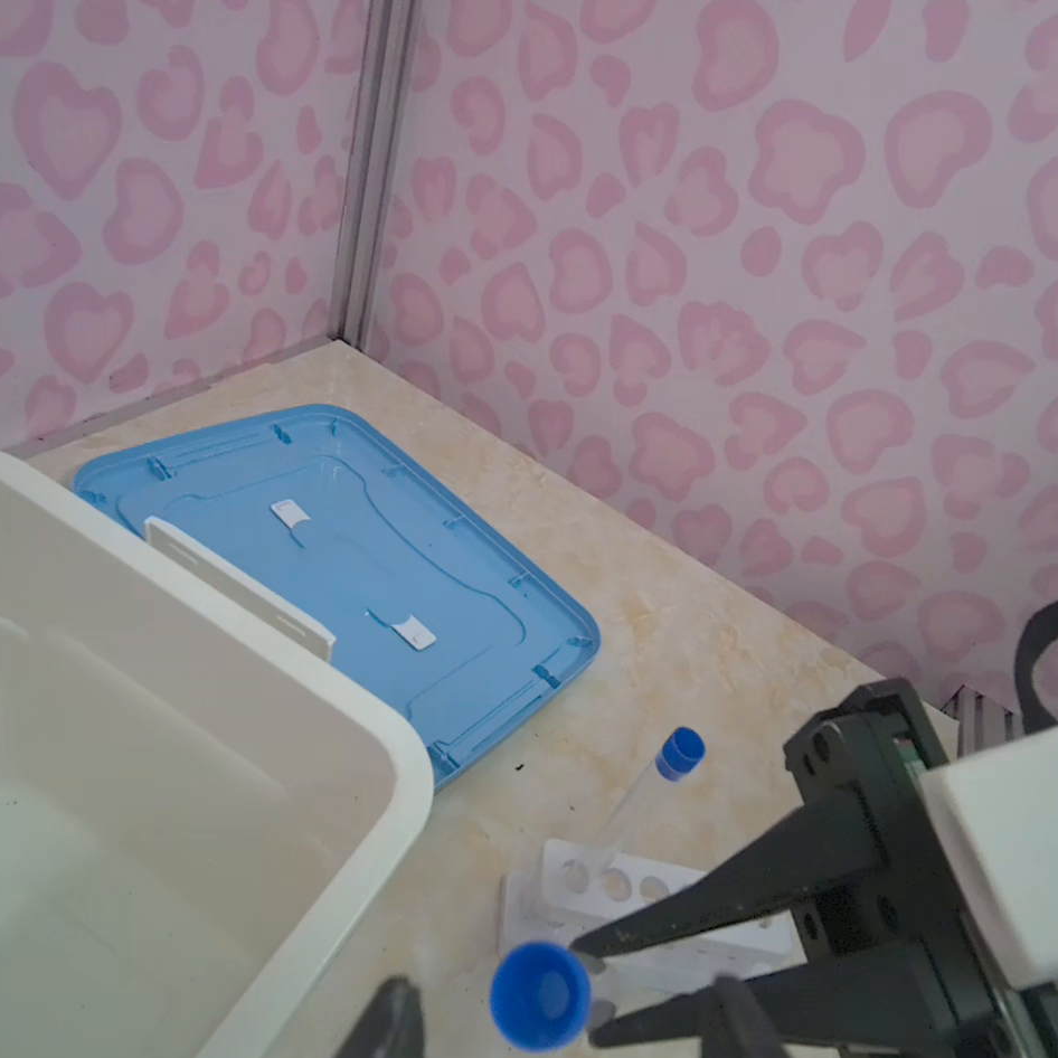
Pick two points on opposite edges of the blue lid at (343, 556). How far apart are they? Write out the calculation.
Real size ≈ 33.9 cm
Opposite edges: (190, 432), (534, 710)
Apparent size = √((534 - 190)² + (710 - 432)²) = 442 px
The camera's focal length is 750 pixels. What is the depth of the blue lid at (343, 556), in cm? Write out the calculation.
Depth = focal length · real size / apparent size = 750 · 33.9 / 442 = 57.5 cm
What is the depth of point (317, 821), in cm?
28.8
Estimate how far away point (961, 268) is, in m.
0.59
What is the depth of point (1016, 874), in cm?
11.4
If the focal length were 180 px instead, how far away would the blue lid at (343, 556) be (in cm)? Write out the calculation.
Depth = focal length · real size / apparent size = 180 · 33.9 / 442 = 13.8 cm
